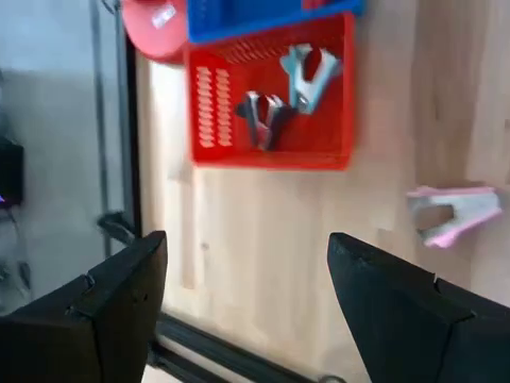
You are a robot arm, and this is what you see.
**Question:** Gripper's leading side when heading for the pink stapler remover, camera view: right or left?
**Answer:** right

**Question:** Is it true that the pink stapler remover is anywhere but the right half of the image?
**Answer:** no

